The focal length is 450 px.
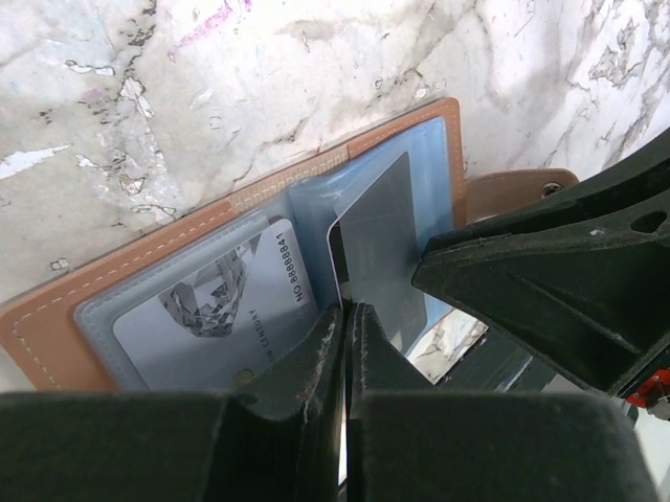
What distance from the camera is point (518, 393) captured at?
0.033 meters

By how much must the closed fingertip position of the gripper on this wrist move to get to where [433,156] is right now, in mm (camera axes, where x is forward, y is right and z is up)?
(24, 33, 57)

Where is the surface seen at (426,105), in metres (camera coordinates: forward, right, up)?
(0.170, 0.035, 0.055)

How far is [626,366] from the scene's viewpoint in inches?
5.52

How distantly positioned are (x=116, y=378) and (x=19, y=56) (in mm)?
71

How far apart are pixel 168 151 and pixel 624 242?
0.127 meters

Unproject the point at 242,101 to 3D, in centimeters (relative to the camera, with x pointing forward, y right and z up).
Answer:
(12.2, -2.4, 3.9)

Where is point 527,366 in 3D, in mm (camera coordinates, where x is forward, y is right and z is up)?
(322, 142, -85)

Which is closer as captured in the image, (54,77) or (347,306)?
(54,77)

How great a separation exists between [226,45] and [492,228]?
0.110m

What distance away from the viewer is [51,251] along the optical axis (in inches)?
4.08

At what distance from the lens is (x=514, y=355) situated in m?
0.304

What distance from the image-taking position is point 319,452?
60mm

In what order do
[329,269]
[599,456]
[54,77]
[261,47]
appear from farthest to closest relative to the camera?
1. [329,269]
2. [261,47]
3. [54,77]
4. [599,456]

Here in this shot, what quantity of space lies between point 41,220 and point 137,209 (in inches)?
0.76

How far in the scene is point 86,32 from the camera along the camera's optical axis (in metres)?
0.096

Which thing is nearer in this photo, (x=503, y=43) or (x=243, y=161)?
(x=243, y=161)

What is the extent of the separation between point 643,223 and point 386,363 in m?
0.091

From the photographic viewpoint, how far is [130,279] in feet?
0.372

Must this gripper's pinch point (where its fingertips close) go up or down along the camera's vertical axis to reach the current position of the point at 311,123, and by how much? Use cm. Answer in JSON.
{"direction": "up", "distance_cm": 5.9}

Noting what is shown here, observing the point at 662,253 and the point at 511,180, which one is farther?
the point at 511,180

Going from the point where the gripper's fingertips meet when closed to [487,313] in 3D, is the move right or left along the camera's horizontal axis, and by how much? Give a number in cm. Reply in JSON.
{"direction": "right", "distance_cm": 5.1}

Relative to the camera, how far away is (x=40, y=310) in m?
0.104

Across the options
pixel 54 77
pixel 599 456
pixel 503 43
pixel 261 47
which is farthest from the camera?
pixel 503 43

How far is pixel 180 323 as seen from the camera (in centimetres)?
11.7

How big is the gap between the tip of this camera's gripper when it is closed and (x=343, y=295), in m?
0.006

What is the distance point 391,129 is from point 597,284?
0.087m
